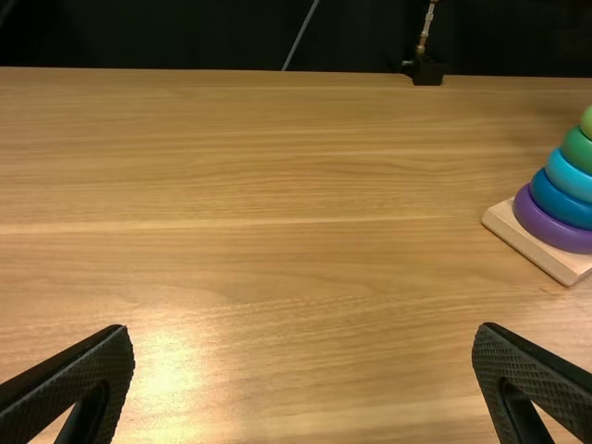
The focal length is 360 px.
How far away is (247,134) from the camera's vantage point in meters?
0.423

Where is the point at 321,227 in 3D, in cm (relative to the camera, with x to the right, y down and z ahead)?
(1.9, 0.6, 31.2)

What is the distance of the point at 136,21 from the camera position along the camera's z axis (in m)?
0.565

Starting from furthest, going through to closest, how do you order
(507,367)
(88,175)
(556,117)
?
(556,117) → (88,175) → (507,367)

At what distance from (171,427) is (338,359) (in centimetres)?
10.0

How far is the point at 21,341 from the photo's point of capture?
0.724 ft

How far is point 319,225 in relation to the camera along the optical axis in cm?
31.4

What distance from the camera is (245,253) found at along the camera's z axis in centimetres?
28.4

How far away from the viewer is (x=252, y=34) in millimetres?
593

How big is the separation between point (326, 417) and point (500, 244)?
0.695 feet

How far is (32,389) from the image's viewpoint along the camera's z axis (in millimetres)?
60

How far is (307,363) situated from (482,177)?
28.5cm

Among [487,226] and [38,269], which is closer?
[38,269]

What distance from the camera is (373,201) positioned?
343 mm

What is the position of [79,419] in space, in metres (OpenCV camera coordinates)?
(-0.040, 0.037, 0.066)

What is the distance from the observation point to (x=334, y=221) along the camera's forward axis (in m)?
0.318

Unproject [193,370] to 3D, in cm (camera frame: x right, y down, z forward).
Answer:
(-6.2, 8.9, 21.3)

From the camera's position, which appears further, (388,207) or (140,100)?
(140,100)

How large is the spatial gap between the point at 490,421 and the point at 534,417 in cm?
17.0

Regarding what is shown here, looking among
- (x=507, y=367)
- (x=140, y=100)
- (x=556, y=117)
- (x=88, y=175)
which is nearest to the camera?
(x=507, y=367)

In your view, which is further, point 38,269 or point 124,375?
point 38,269

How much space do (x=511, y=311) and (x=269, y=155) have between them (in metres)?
0.265
